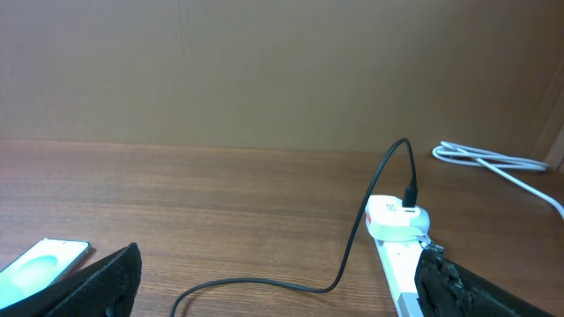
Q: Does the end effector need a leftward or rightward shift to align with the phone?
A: Left
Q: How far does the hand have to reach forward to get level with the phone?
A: 17.4 cm
